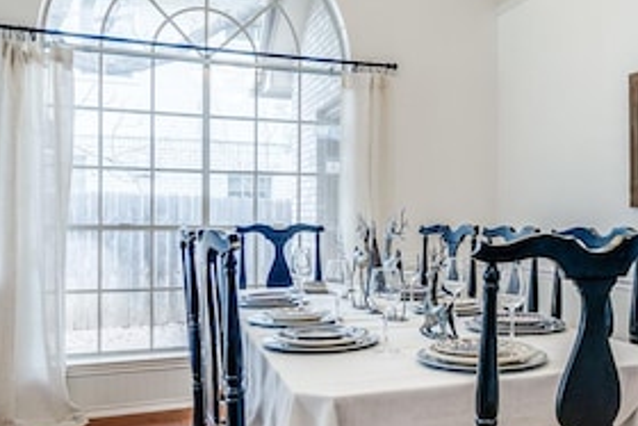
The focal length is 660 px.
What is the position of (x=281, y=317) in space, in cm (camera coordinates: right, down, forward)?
(-11, 35, 223)

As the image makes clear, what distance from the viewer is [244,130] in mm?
4376

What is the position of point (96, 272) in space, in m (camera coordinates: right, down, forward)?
(-1.27, 0.35, 4.22)

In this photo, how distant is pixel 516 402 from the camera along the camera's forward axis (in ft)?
5.07

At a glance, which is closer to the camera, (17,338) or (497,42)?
(17,338)

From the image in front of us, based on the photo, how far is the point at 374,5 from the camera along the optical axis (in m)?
4.42

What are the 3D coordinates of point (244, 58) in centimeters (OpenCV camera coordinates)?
(-43, -98, 433)

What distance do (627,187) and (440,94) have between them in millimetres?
1614

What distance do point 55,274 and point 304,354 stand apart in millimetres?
2479

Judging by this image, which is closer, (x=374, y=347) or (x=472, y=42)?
(x=374, y=347)

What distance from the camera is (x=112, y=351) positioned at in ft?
13.9

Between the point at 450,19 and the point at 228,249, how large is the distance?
344 centimetres

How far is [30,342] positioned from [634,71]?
11.6 ft

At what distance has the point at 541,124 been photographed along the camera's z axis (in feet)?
13.7

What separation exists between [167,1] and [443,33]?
180cm

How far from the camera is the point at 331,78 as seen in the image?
4446 mm

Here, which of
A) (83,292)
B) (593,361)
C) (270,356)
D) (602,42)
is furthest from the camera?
(83,292)

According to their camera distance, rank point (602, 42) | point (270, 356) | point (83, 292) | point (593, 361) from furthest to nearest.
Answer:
point (83, 292) > point (602, 42) > point (270, 356) > point (593, 361)

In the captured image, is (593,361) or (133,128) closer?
(593,361)

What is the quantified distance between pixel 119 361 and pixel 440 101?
8.61ft

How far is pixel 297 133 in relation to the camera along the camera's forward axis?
447 cm

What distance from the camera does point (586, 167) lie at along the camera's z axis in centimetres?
371

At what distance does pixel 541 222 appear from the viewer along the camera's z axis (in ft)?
13.7
